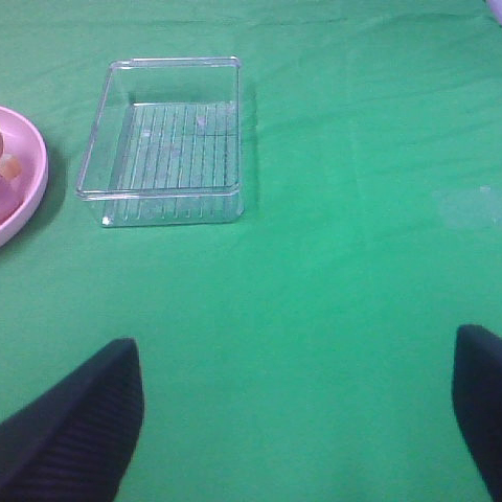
Prompt: How far from the tips of my gripper is the plate located at [27, 198]?
Response: 39.1 centimetres

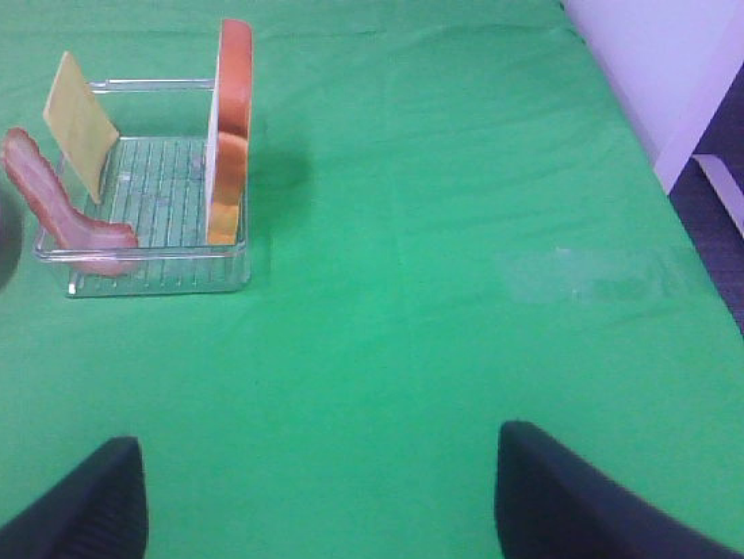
Prompt: How far from the tips of my gripper is the bread located at [231, 129]?
Response: 32.7 centimetres

